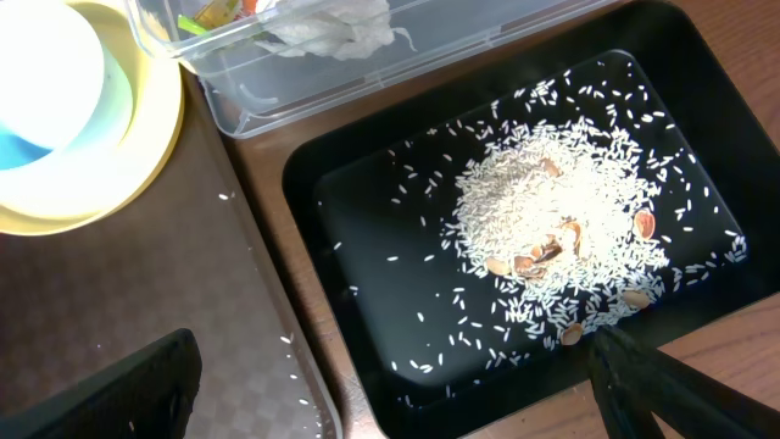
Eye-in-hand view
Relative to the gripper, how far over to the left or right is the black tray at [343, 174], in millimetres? Left: 31 millimetres.
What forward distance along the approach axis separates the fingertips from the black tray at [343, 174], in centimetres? 19.0 centimetres.
